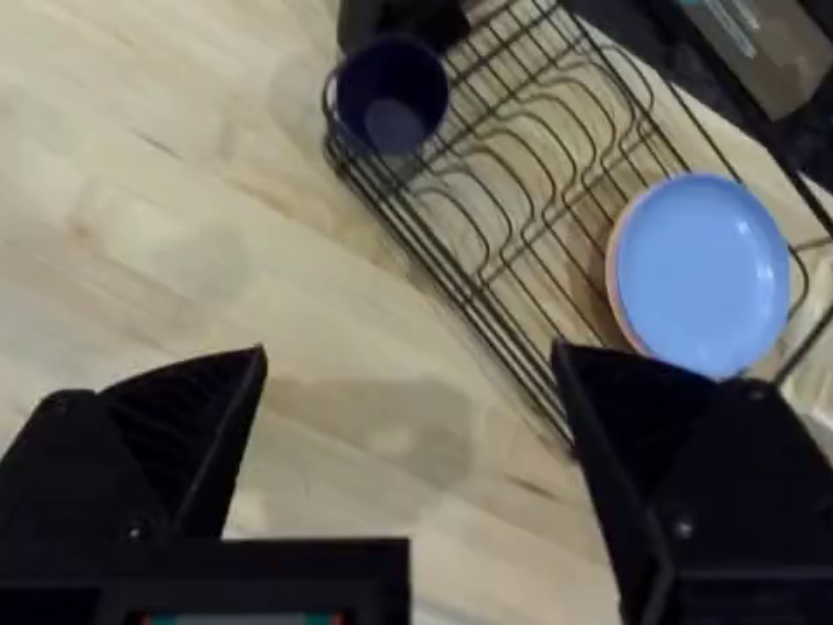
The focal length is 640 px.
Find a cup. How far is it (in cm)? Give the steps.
Location: (391, 96)
Endpoints: (334, 95), (448, 95)
Span in pixels = 448 - 334 = 114 px
True span ≈ 8.3 cm
Distance from the camera = focal length · true span / span in pixels = 640 · 8.3 / 114 = 46.6 cm
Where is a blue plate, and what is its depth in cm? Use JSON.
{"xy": [700, 269], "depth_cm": 56.4}
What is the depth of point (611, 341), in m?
0.569
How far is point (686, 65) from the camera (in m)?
1.901
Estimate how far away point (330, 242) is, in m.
0.505
